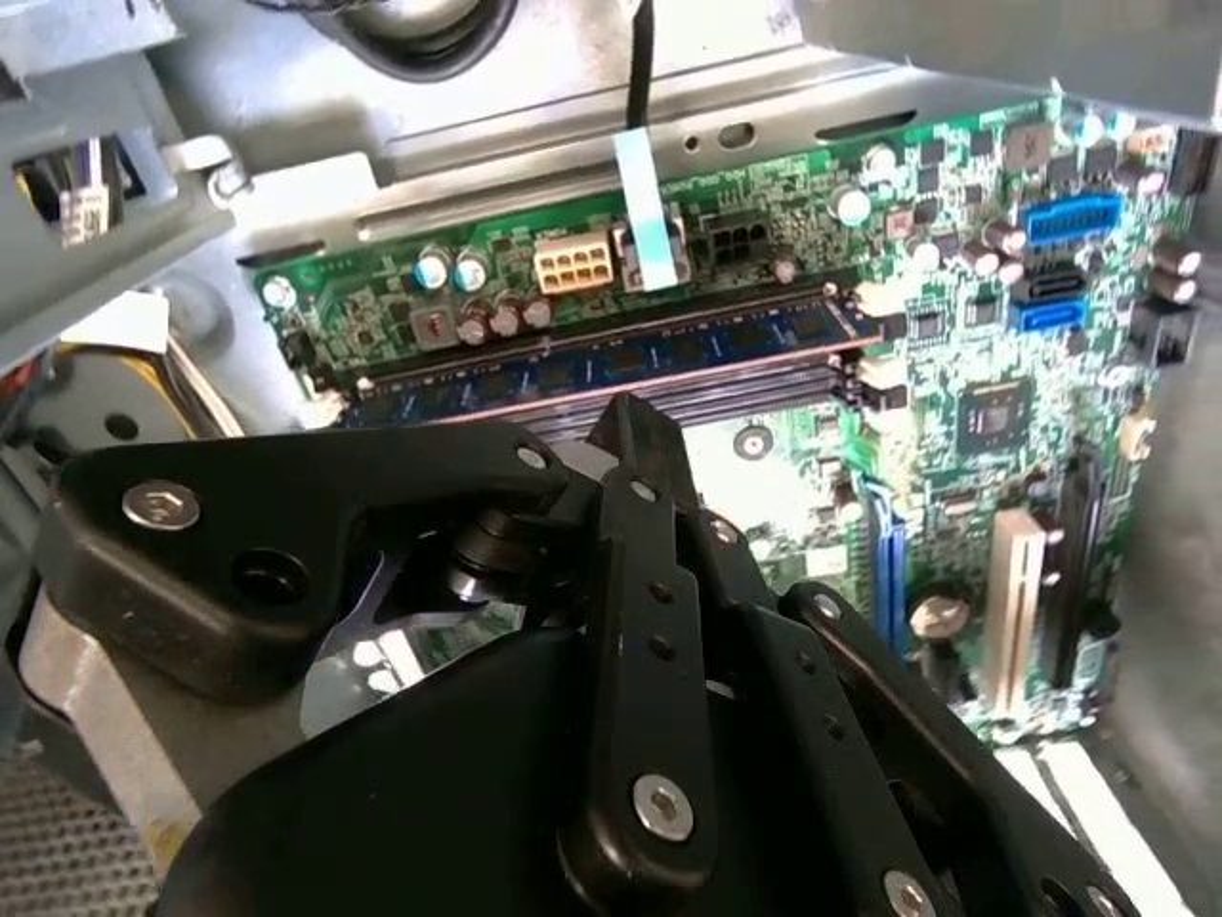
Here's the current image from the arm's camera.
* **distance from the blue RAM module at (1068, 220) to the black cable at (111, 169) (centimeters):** 24
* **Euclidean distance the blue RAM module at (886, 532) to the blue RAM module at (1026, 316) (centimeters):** 7
